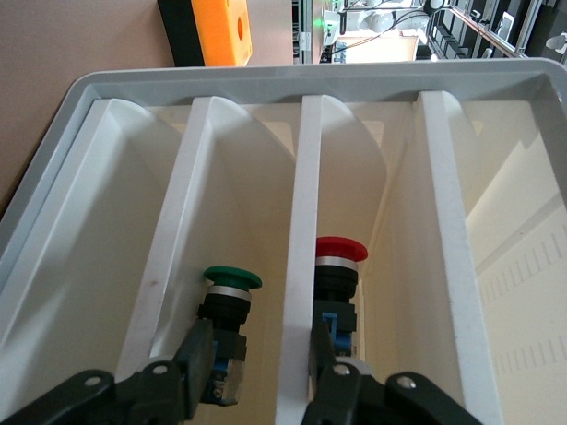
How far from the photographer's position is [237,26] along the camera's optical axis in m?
0.36

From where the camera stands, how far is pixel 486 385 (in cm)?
12.6

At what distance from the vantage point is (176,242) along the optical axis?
17.1 centimetres

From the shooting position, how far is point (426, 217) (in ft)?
0.59

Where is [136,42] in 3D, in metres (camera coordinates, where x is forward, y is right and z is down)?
(0.292, -0.120, -0.139)

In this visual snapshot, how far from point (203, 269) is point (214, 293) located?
0.65 inches

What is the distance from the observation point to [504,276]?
227mm

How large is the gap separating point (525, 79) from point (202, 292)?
22.4 cm

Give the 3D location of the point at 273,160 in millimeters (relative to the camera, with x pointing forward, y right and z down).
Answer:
(258, -7, -37)

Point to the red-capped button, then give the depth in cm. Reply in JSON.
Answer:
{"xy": [338, 266], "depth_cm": 20.7}

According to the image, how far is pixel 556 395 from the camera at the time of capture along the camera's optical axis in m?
0.18

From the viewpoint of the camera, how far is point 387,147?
23.7 centimetres

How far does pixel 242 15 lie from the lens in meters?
0.36

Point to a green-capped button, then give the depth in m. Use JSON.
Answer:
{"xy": [230, 295], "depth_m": 0.218}

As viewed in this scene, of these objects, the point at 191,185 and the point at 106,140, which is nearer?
the point at 191,185

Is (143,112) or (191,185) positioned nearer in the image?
(191,185)

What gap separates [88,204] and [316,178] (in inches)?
5.27

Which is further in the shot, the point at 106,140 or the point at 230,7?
the point at 230,7
